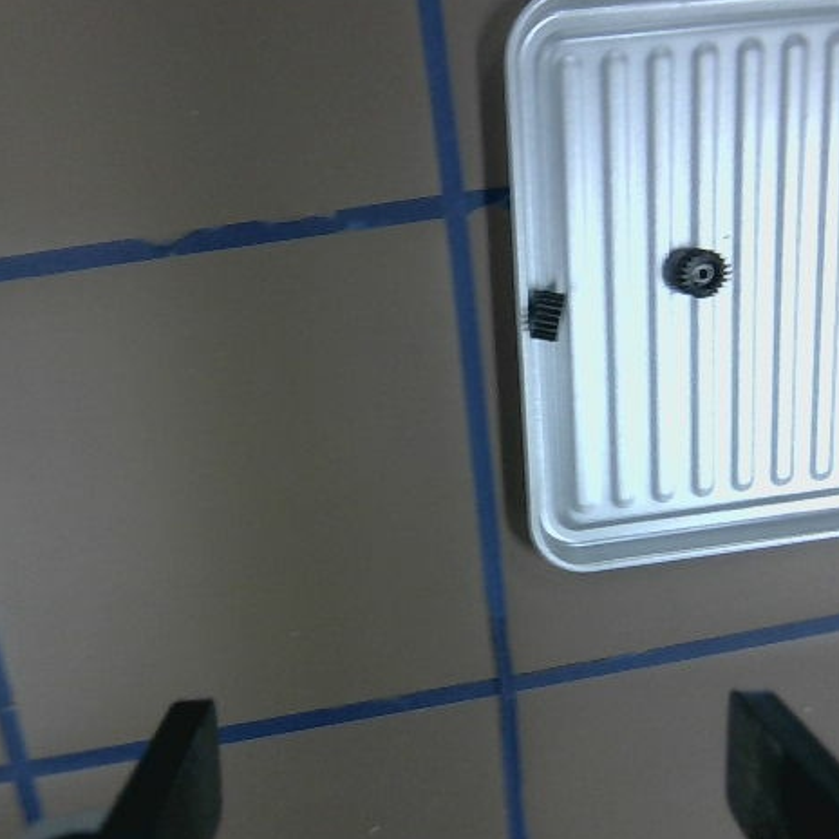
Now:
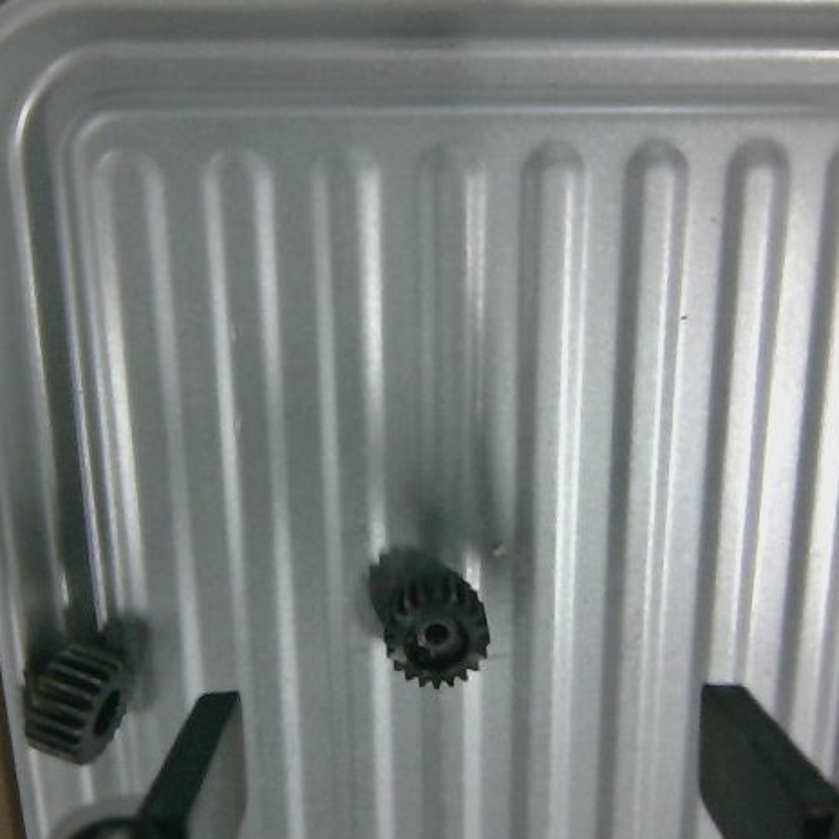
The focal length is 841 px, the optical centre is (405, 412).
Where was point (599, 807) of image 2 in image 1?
[774, 367]
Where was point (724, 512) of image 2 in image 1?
[828, 210]
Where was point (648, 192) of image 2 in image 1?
[791, 58]
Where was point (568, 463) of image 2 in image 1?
[757, 191]
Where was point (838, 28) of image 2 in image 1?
out of view
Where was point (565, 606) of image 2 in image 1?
[756, 263]
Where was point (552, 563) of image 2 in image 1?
[750, 241]
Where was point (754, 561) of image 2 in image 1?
out of view
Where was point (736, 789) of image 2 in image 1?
on the gripper
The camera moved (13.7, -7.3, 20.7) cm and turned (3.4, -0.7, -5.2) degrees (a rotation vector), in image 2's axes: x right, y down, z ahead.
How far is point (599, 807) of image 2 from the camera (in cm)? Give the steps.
Match in image 1: (774, 367)
Lens distortion: small
With the camera's turn undone = (774, 367) rotated by (-3.4, 0.7, 5.2) degrees = (787, 451)
Shift in y = 451 − 807 = -356 px
Pixels from centre = 451 − 412 = 39 px
Depth = (focal length × move down − pixels from centre × move ahead) / shift = (841 × (-7.3) − 39 × 20.7) / (-356) = (-6139.3 − 807.3) / (-356) = -6946.6 / (-356) = 19.5 cm
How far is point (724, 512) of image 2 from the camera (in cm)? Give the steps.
Match in image 1: (828, 210)
Lens distortion: small
With the camera's turn undone = (828, 210) rotated by (-3.4, 0.7, 5.2) degrees = (850, 300)
Shift in y = 300 − 512 = -212 px
Pixels from centre = 300 − 412 = -112 px
Depth = (focal length × move down − pixels from centre × move ahead) / shift = (841 × (-7.3) − (-112) × 20.7) / (-212) = (-6139.3 − (-2318.4)) / (-212) = -3820.9 / (-212) = 18.0 cm
